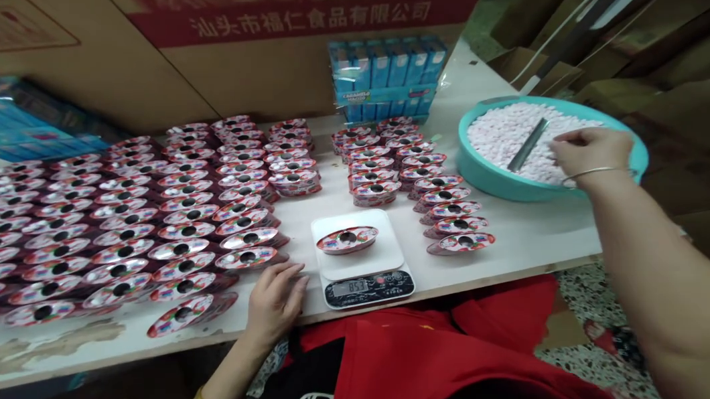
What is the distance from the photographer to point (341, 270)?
326mm

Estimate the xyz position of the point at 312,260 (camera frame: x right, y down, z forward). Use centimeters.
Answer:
(-7.5, 14.7, 36.2)

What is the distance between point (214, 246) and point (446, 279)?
402 millimetres

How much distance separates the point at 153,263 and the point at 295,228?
0.228 metres

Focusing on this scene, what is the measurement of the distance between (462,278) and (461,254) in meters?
0.055

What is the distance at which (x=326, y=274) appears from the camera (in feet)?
1.073

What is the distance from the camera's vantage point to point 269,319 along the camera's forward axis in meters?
0.253

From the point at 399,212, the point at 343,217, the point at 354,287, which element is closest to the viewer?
the point at 354,287

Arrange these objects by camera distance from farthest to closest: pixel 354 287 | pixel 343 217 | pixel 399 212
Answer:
pixel 399 212, pixel 343 217, pixel 354 287

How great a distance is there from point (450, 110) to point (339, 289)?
0.617 meters

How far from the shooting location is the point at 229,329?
12.20 inches

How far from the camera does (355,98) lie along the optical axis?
0.456 metres

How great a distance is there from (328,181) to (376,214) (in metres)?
0.164

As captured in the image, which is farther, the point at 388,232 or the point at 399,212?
the point at 399,212

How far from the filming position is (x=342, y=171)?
48.5 centimetres

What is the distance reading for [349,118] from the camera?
524 millimetres

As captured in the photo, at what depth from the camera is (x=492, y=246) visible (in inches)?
15.16

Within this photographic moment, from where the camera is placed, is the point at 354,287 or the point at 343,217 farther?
the point at 343,217

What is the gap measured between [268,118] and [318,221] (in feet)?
1.351

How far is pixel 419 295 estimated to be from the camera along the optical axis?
1.080ft

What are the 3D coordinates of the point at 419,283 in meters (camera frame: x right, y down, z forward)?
(0.108, 0.188, 0.337)

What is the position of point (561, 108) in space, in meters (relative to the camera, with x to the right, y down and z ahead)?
(0.428, -0.247, 0.454)
